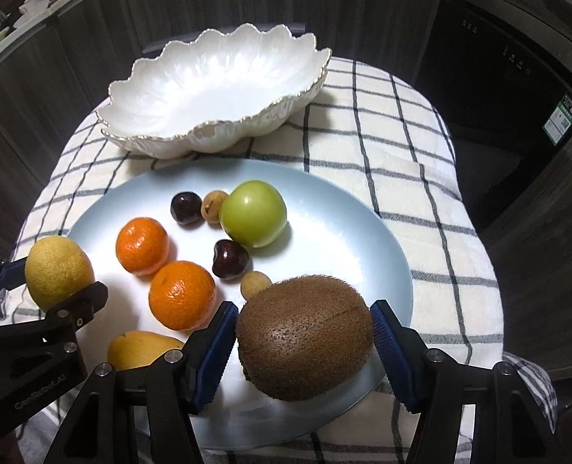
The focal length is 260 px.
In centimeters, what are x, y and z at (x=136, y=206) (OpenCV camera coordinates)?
(-14.8, -2.5, 22.2)

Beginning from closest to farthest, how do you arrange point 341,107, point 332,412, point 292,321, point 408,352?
point 408,352, point 292,321, point 332,412, point 341,107

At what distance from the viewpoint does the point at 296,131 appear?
0.276 meters

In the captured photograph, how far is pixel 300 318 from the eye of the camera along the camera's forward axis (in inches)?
3.70

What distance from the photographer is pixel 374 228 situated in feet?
0.617

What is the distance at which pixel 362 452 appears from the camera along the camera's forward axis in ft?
0.409

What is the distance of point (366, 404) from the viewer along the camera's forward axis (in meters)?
0.145

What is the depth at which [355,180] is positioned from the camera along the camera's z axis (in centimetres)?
23.9

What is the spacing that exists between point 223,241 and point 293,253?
0.055 meters

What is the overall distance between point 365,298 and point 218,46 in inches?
16.40

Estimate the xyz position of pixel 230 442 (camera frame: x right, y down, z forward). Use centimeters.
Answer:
(-3.7, 12.7, 11.5)

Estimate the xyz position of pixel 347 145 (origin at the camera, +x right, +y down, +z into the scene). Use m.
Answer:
(0.065, -0.095, 0.262)

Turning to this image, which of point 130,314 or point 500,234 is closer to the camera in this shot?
point 130,314

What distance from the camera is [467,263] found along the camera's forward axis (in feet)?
0.626

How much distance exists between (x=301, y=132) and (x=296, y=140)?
0.052 ft

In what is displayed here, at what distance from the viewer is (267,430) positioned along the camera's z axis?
12.3 cm

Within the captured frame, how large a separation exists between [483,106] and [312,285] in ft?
2.797

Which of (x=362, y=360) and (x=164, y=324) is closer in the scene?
(x=362, y=360)

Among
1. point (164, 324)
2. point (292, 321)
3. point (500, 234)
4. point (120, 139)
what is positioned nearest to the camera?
point (292, 321)

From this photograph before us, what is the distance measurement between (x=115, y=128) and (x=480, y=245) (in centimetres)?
41.1

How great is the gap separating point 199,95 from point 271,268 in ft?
0.926

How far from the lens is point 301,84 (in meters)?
0.276

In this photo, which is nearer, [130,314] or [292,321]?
[292,321]
